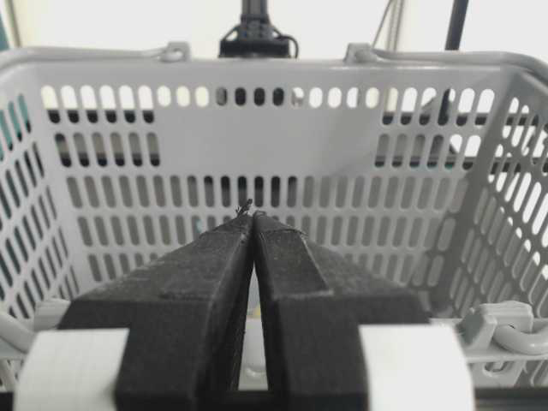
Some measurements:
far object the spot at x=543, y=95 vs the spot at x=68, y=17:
the spot at x=68, y=17
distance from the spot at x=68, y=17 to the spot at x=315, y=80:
0.80 m
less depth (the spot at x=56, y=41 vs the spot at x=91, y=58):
the spot at x=91, y=58
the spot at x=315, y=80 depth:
0.43 m
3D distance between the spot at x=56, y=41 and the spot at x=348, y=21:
0.58 m
